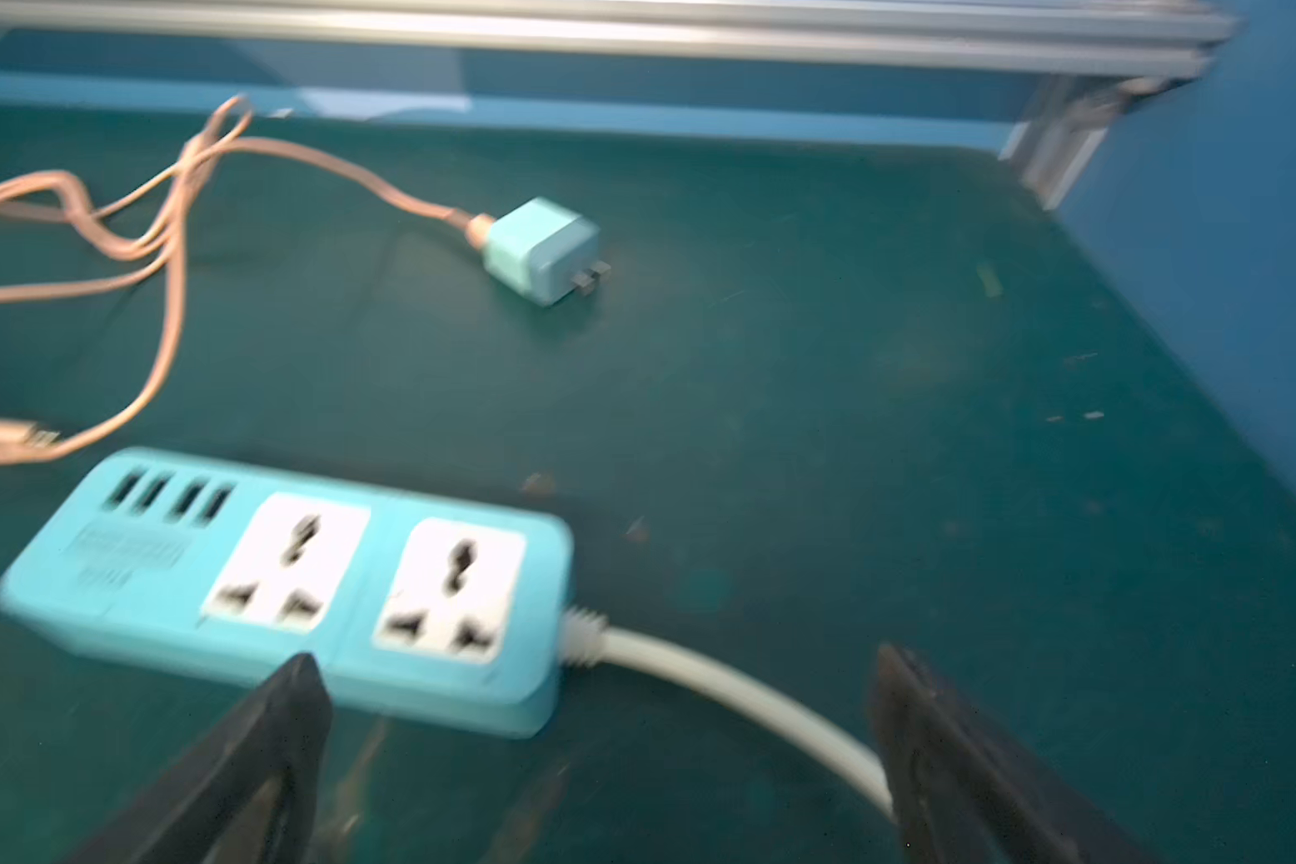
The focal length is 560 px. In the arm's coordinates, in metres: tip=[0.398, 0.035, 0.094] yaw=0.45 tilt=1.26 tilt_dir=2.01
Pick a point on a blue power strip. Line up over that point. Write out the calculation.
Blue power strip: at (305, 577)
Going straight down, the gripper lands at: (579, 804)
Error right in the image ≈ -0.082 m
Error up in the image ≈ 0.045 m
Image right, in the arm's axes = (cos(yaw), sin(yaw)) = (cos(0.45), sin(0.45)) = (0.900, 0.435)
Image up, in the arm's axes = (-sin(yaw), cos(yaw)) = (-0.435, 0.900)
Move = error right * image right + error up * image up = -0.082 * (0.900, 0.435) + 0.045 * (-0.435, 0.900) = (-0.093, 0.005) m
Goal = tip + move = (0.398, 0.035) + (-0.093, 0.005) = (0.305, 0.040) m
Distance to move = sqrt((-0.093)^2 + 0.005^2) = 0.093 m
Already lined up (within 0.02 m)? 0.093 >= 0.02, so no
